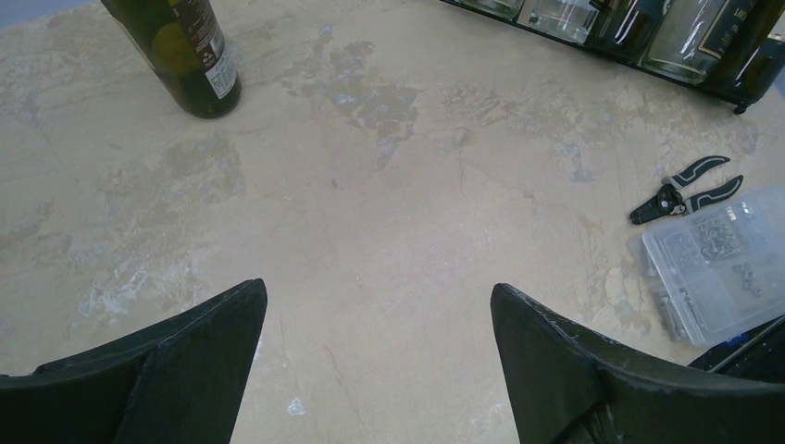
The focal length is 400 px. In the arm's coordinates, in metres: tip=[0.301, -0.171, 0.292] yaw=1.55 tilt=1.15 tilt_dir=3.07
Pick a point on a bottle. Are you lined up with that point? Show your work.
Bottle: at (170, 27)
Going straight down, the gripper lands at: (357, 328)
Error right in the picture ≈ -0.161 m
Error up in the picture ≈ 0.224 m
Picture right, in the arm's axes = (cos(yaw), sin(yaw)) = (cos(1.55), sin(1.55)) = (0.021, 1.000)
Picture up, in the arm's axes = (-sin(yaw), cos(yaw)) = (-1.000, 0.021)
Move = error right × picture right + error up × picture up = -0.161 × (0.021, 1.000) + 0.224 × (-1.000, 0.021) = (-0.227, -0.156) m
Goal = tip + move = (0.301, -0.171) + (-0.227, -0.156) = (0.074, -0.327) m
Length of the move = √((-0.227)² + (-0.156)²) = 0.275 m
Lined up (within 0.02 m)? 0.275 ≥ 0.02, so no
